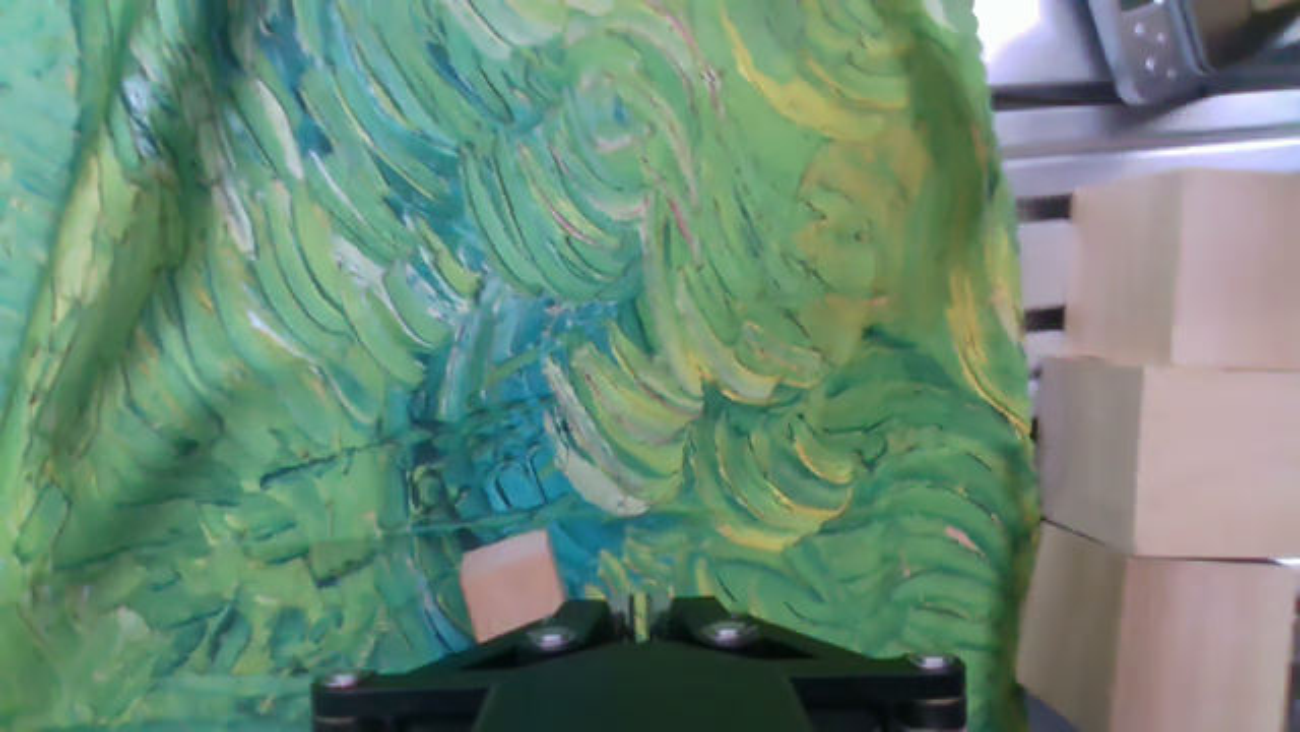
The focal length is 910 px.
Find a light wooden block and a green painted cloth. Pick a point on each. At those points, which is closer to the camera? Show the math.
Light wooden block: at (1166, 438), depth ≈ 27.8 cm
Green painted cloth: at (480, 271), depth ≈ 30.6 cm
Compare the depths: 27.8 < 30.6
Answer: light wooden block
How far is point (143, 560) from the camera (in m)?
0.300
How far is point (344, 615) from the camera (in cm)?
30.9
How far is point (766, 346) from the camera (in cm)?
32.0
